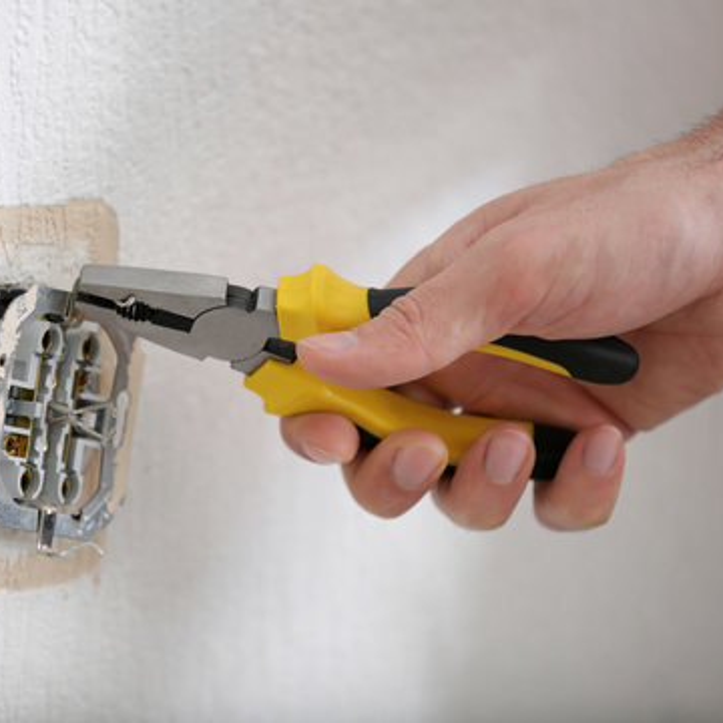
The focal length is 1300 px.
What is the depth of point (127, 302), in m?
0.393
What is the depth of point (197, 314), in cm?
39.7
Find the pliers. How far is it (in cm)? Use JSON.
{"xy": [302, 316], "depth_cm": 40.4}
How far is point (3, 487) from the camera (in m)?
0.393
